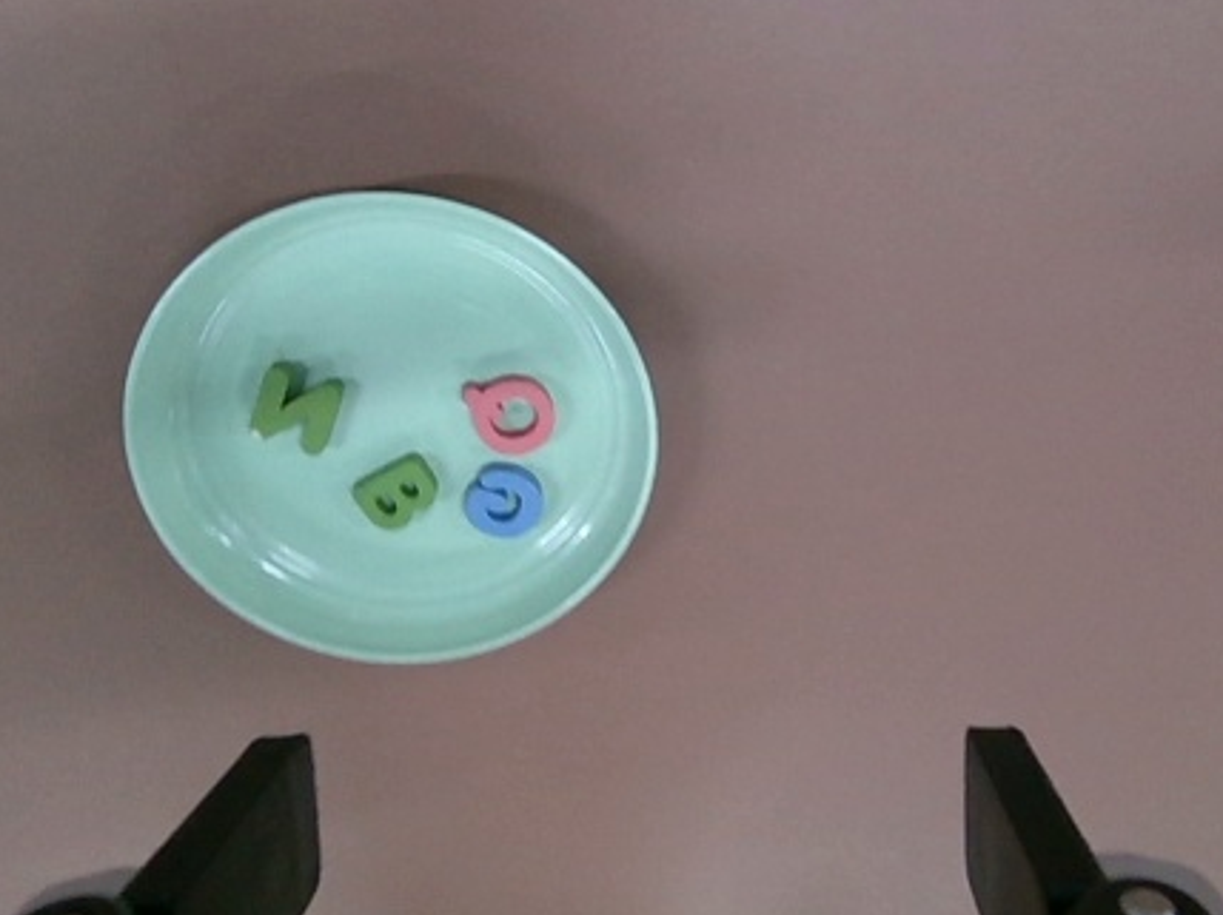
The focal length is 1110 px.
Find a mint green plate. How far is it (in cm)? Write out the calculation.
Pixel: (400, 295)
Opposite edges: (126, 427), (654, 427)
Apparent size = 654 − 126 = 528 px
Real size ≈ 19.5 cm
Depth = focal length × real size ÷ apparent size = 1110 × 19.5 ÷ 528 = 41.0 cm
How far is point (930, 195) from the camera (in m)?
0.43
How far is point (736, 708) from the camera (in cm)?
51.3
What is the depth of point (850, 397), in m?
0.46
